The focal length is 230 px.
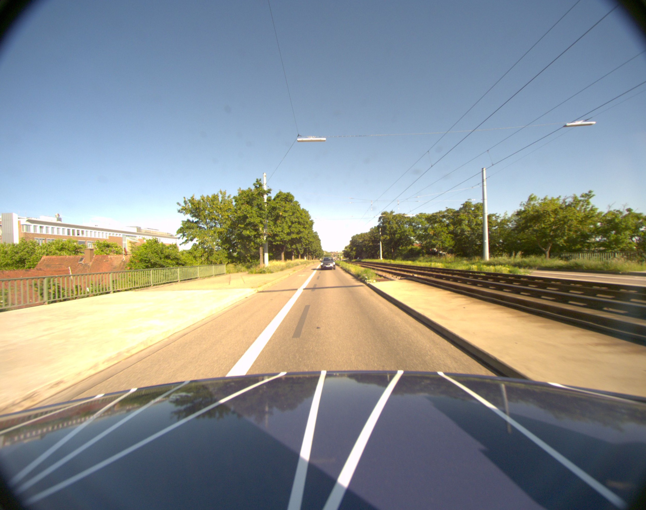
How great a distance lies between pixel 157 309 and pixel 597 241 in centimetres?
3578

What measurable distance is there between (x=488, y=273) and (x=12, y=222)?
115 m

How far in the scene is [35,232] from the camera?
69.1 meters

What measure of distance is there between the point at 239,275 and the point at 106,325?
1509cm

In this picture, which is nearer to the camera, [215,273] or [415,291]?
[415,291]

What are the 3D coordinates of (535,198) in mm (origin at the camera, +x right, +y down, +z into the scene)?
(26397, -7377, 28379)

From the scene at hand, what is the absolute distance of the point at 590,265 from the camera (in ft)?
49.5

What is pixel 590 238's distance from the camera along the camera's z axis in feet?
72.1

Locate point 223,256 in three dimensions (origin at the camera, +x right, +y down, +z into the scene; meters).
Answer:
(-11.34, -0.14, 25.41)

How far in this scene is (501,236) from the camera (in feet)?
101

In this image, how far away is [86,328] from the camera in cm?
551

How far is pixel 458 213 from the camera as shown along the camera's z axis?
125 ft

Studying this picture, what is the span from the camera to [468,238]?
38.1 m

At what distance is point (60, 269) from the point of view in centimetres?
2634

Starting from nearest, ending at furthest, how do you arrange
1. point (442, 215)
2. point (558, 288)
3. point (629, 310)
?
point (629, 310)
point (558, 288)
point (442, 215)

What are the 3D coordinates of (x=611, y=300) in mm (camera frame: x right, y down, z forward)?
(7578, 1138, 5977)

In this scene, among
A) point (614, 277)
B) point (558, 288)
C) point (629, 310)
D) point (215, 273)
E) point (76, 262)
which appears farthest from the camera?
point (76, 262)

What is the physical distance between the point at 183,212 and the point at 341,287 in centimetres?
2471

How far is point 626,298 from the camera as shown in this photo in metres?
6.64

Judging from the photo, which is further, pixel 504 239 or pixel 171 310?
pixel 504 239

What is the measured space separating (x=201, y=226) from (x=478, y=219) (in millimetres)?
43426

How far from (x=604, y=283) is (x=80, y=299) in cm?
2274

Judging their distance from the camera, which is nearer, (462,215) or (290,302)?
(290,302)
